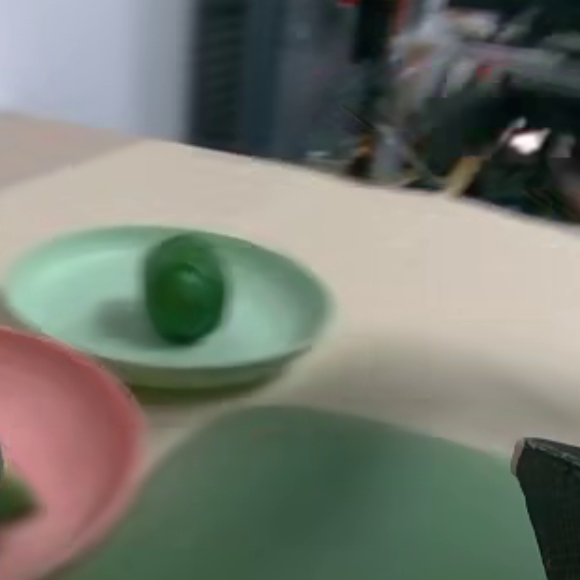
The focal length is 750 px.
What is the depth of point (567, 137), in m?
0.25
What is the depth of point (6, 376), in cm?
36.5
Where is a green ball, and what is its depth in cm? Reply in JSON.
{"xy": [184, 274], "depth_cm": 40.7}
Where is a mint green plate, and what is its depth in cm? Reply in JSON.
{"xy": [72, 290], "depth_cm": 46.3}
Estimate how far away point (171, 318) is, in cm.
41.2
